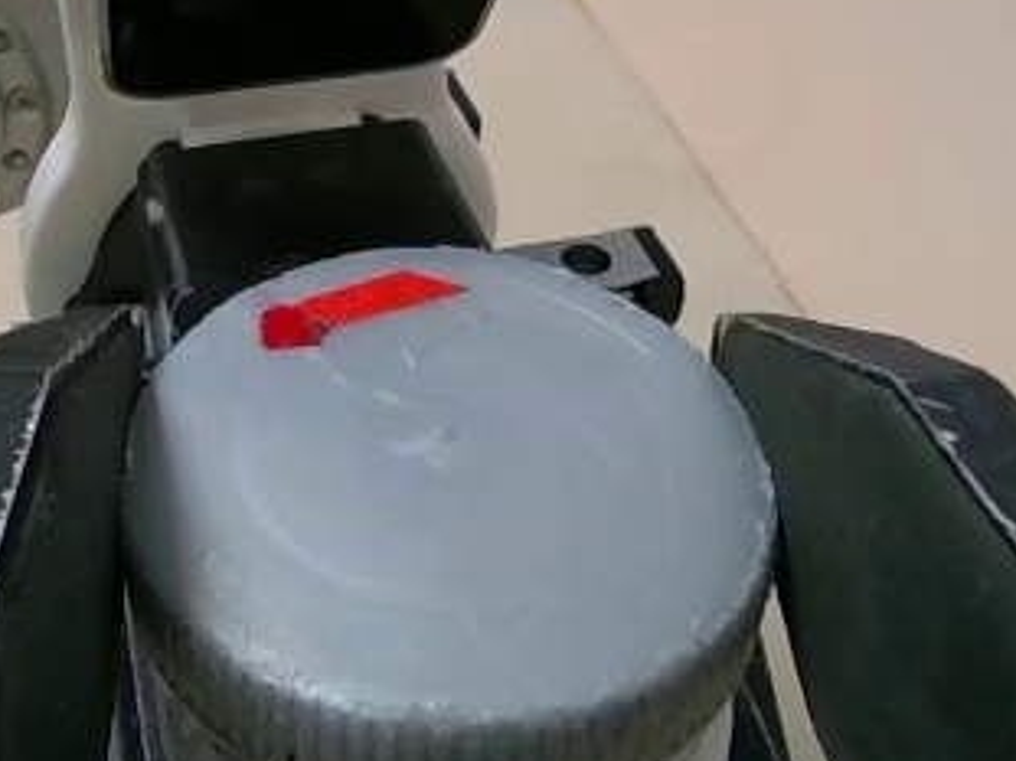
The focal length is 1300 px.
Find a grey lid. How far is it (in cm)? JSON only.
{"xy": [452, 550], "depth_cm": 8.5}
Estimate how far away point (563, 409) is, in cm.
9.5
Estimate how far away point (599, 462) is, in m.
0.091
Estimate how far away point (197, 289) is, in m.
0.132
